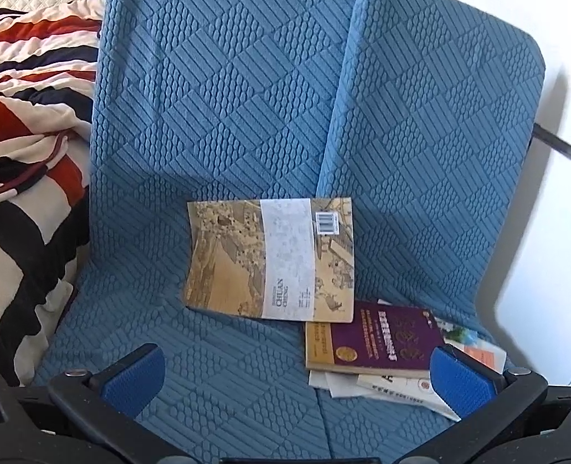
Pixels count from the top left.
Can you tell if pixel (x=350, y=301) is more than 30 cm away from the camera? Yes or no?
yes
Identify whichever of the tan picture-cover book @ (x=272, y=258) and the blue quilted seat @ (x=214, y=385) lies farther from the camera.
the tan picture-cover book
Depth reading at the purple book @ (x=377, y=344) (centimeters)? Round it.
approximately 62 cm
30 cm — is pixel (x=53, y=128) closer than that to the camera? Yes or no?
no
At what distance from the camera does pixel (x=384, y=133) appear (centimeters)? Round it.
approximately 63 cm
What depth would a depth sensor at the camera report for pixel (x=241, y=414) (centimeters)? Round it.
approximately 50 cm
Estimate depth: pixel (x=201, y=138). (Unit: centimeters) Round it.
approximately 64 cm
